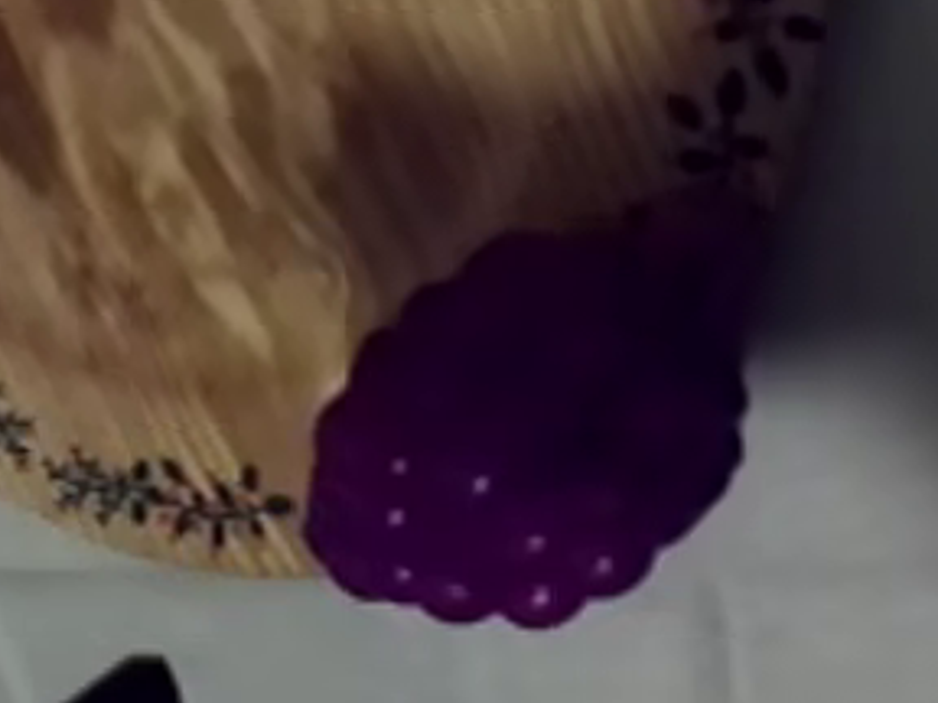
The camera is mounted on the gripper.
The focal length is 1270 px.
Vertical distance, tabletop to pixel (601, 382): 0.056 m
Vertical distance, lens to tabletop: 0.230 m
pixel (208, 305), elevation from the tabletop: 0.000 m
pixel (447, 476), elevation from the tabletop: 0.061 m
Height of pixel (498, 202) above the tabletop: 0.000 m
